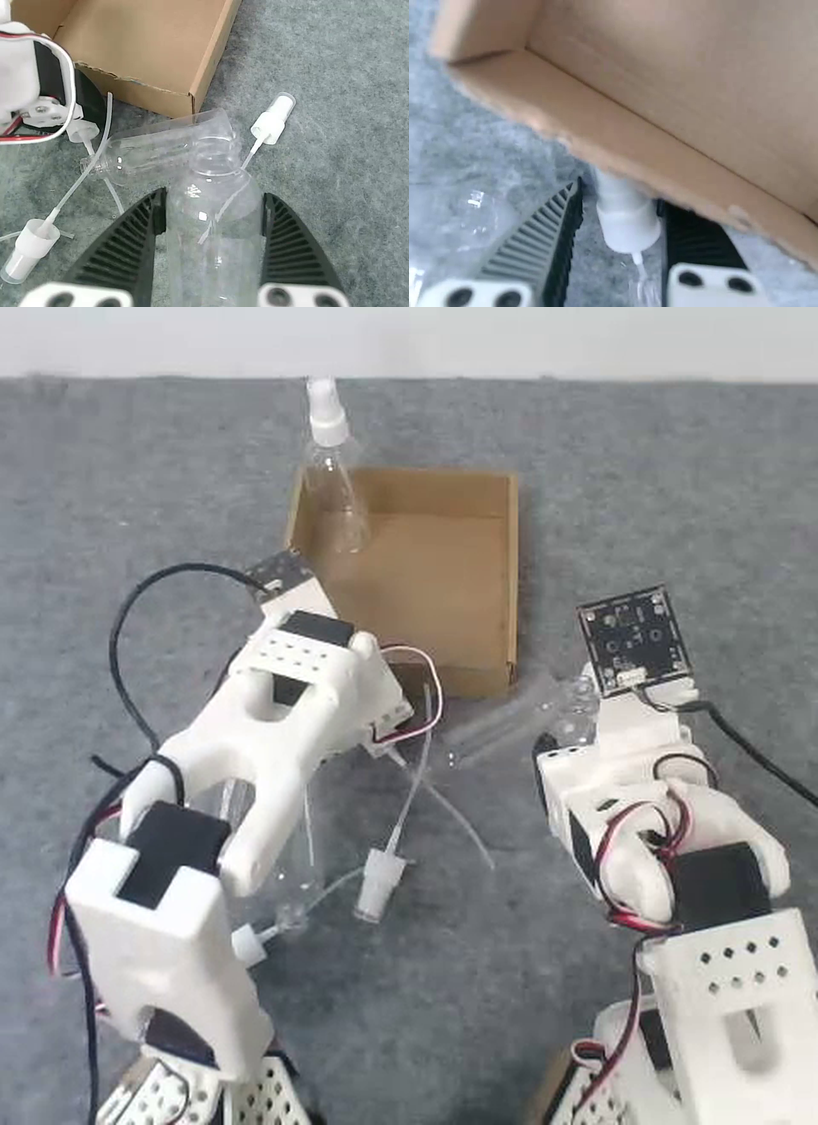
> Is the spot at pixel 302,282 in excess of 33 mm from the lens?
Yes.
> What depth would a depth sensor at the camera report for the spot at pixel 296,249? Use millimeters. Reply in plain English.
That's 96 mm.
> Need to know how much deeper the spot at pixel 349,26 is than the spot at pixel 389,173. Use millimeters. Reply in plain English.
About 52 mm.
